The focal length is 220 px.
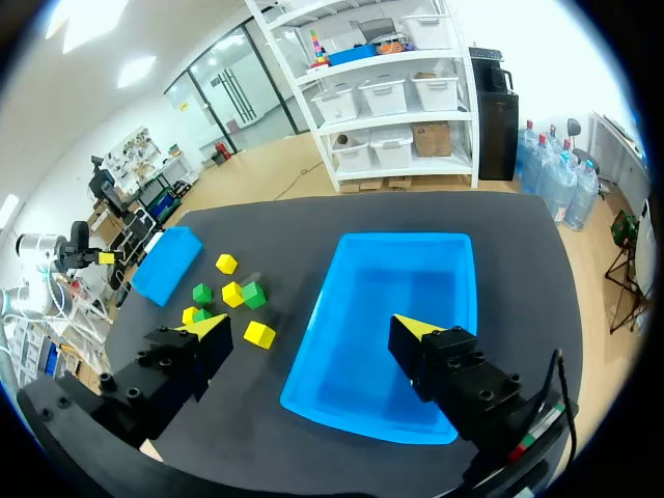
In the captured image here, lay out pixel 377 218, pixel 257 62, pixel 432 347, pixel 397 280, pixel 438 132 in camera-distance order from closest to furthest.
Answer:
1. pixel 432 347
2. pixel 397 280
3. pixel 377 218
4. pixel 438 132
5. pixel 257 62

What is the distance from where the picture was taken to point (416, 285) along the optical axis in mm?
276

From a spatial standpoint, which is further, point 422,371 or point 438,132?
point 438,132

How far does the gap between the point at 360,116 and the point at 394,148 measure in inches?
12.60

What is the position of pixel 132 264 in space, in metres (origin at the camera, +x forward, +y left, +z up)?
(2.667, 3.117, -0.364)

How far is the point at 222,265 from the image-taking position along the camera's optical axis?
432mm

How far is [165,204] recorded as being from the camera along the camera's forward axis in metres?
3.36

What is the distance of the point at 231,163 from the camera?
11.745ft

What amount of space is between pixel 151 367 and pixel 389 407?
241 millimetres

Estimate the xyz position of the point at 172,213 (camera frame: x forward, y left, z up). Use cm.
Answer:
(337.8, 269.3, 53.7)

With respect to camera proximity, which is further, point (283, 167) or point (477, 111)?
point (283, 167)

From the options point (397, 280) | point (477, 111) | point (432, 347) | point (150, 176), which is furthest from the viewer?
point (150, 176)

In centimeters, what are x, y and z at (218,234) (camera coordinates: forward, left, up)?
(58.1, 28.7, 2.1)

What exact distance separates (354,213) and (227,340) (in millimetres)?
366

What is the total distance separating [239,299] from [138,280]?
0.43m

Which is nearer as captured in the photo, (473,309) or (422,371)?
(422,371)

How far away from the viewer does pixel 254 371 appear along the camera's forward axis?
277mm

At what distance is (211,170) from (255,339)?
14.811 ft

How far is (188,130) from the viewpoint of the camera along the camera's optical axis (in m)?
3.79

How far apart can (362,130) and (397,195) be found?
1299mm

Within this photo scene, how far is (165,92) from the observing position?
2956 millimetres

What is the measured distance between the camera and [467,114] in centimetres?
91.4

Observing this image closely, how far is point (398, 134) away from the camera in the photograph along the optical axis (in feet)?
4.36
